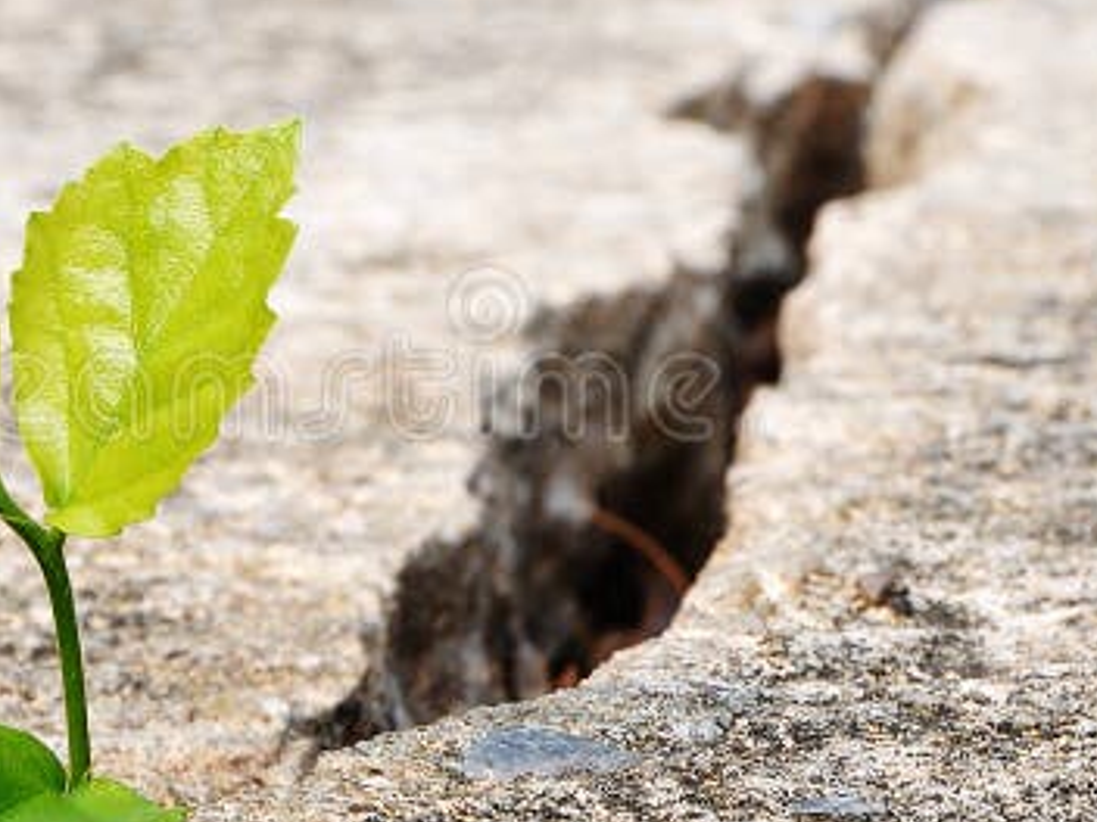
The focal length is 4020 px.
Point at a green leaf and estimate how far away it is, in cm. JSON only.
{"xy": [144, 316], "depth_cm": 33.6}
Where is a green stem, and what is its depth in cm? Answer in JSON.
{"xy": [60, 608], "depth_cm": 34.2}
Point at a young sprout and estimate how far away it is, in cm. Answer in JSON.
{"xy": [98, 459], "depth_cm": 33.7}
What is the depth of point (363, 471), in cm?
42.6
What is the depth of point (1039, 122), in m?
0.52
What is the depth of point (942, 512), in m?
0.40
